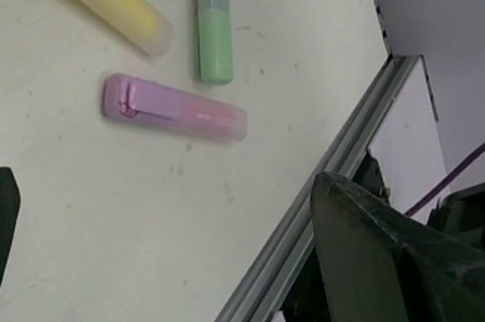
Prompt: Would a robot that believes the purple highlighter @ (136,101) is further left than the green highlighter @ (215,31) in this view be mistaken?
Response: No

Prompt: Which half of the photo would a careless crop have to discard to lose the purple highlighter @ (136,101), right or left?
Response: Left

